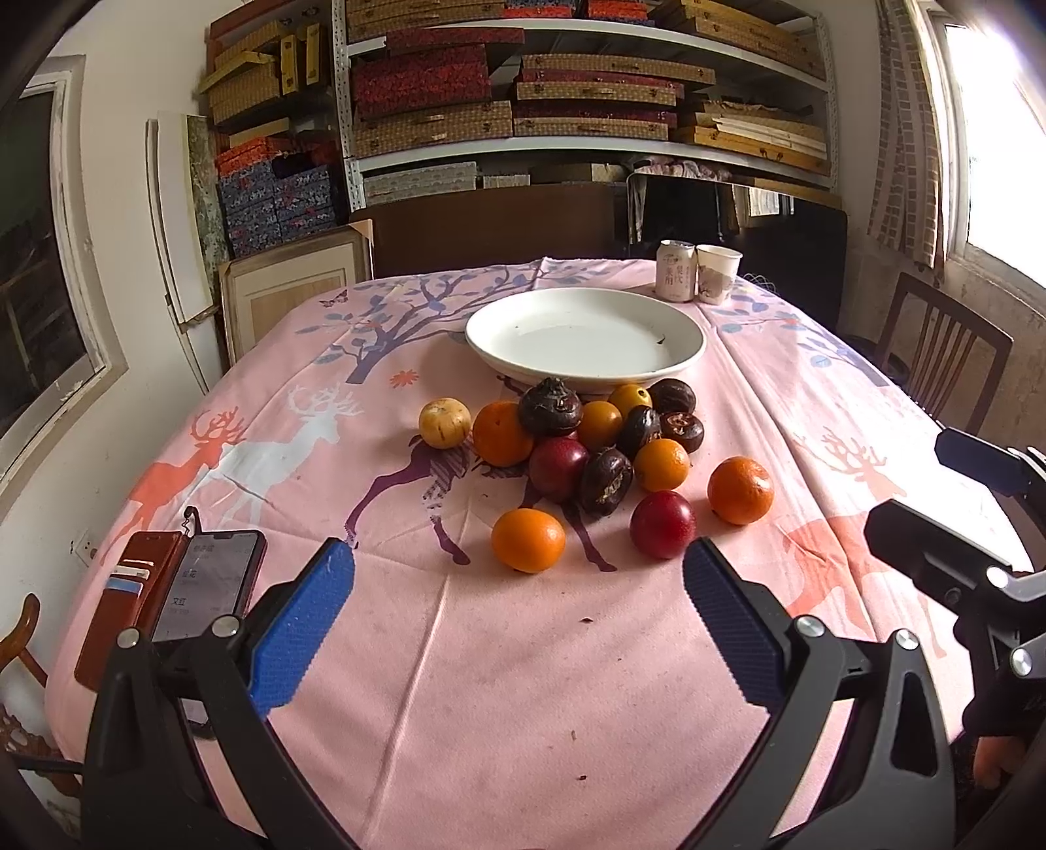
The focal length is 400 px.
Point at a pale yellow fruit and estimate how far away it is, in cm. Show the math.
Position in the image: (445, 422)
Edge pixels: (445, 397), (445, 449)
Size in the image = 449 − 397 = 52 px
Actual size ≈ 4.1 cm
Depth = focal length × actual size ÷ size in the image = 400 × 4.1 ÷ 52 = 31.5 cm
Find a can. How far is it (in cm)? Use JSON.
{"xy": [675, 270], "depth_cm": 53.6}
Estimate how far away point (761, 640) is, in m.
0.06
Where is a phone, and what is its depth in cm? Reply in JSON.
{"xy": [210, 582], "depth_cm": 19.2}
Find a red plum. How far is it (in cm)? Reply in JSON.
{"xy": [662, 515], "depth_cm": 20.6}
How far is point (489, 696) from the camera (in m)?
0.15
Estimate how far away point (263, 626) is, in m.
0.06
